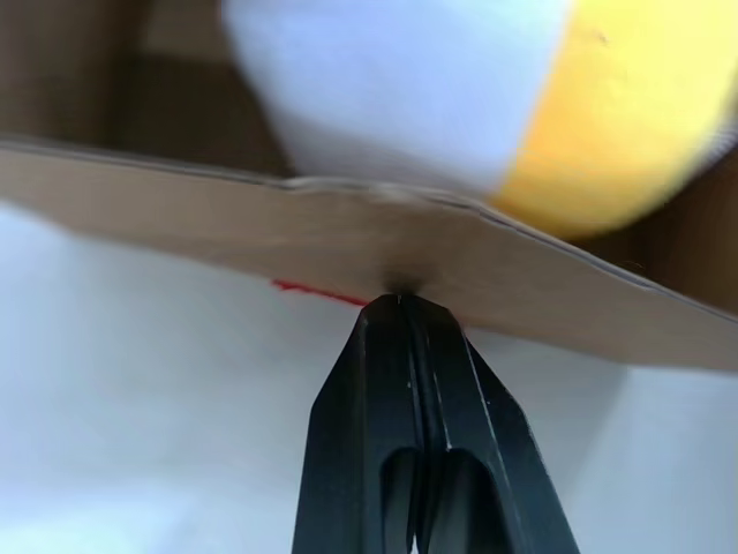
Q1. Is the gap between the camera and pixel (382, 148) smaller than 6 cm?
A1. No.

Q2. Find the distance between pixel (352, 109) and the camera.
A2. The camera is 8.2 cm from pixel (352, 109).

Q3. How distant is pixel (347, 104) from pixel (352, 109)?
A3. That's roughly 0.1 cm.

Q4. What depth does the camera see pixel (601, 42) at?
A4. Maybe 7.7 cm.

Q5. dist pixel (494, 130) to pixel (319, 96)?
A5. 3.2 cm

Q6. At what distance from the camera does pixel (319, 96) appear?
A6. Somewhere near 8.3 cm.

Q7. Please estimate how far pixel (382, 148) lies from pixel (599, 142).
A7. 3.9 cm or so.

